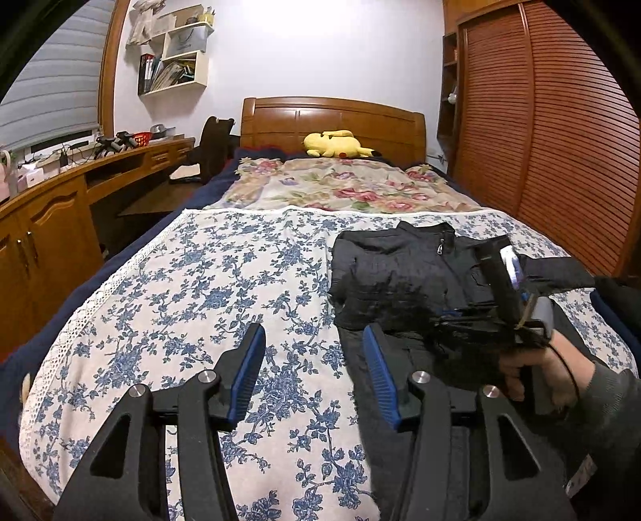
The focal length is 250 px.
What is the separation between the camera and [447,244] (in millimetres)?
554

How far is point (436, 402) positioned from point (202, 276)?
1.417 ft

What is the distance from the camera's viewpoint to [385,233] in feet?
1.89

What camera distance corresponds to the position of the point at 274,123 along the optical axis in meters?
1.53

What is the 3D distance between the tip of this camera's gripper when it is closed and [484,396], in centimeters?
9.0

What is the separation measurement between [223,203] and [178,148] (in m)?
1.06

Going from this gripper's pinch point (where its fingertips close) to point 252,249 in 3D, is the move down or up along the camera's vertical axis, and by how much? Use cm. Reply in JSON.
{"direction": "up", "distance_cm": 8.0}

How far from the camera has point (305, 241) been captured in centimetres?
54.6

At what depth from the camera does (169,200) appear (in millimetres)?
1026

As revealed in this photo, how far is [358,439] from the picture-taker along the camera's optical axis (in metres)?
0.20

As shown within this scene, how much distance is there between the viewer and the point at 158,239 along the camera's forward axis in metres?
0.52

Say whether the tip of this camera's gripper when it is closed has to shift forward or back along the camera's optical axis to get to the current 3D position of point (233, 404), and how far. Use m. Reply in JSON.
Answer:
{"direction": "back", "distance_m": 0.067}

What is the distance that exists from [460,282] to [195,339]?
1.581ft

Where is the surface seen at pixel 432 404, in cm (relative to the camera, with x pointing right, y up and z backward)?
(3.7, -4.2, -6.4)

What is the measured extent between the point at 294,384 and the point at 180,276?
11.93 inches

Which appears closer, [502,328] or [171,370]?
[502,328]

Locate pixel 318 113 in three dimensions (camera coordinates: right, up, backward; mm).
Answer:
(25, 1125, -1525)

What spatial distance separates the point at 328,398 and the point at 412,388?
190mm

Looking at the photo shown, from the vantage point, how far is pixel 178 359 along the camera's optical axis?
258mm

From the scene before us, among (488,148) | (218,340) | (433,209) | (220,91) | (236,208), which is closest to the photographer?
(218,340)

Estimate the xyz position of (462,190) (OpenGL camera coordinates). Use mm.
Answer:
(856, 467, -1212)

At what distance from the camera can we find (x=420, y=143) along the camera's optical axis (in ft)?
5.35

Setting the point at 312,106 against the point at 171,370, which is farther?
the point at 312,106

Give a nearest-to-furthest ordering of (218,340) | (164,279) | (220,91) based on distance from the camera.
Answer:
(218,340), (164,279), (220,91)

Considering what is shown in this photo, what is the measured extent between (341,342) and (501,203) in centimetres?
126.1

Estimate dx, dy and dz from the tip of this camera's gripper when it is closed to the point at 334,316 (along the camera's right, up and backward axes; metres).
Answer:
(0.028, -0.029, -0.215)
